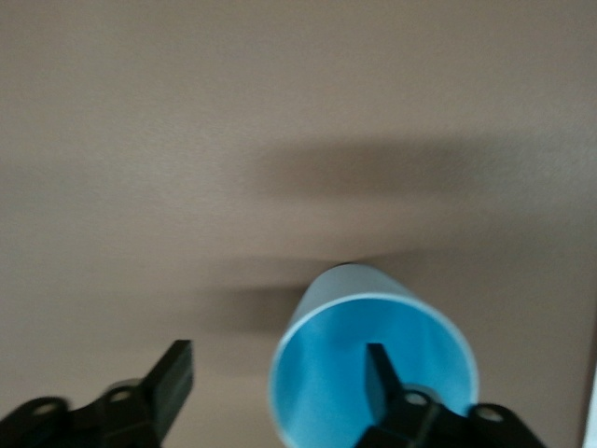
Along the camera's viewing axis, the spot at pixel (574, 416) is 22.0 centimeters out.
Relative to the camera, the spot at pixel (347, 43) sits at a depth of 19.2 centimeters.
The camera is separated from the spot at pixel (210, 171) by 20.6 centimeters.
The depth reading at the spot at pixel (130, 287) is 21.8 centimeters.
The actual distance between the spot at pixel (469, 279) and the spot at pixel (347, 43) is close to 14.9 centimeters.
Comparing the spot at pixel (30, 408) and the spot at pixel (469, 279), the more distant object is the spot at pixel (469, 279).
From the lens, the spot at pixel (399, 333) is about 21.0 centimeters away.
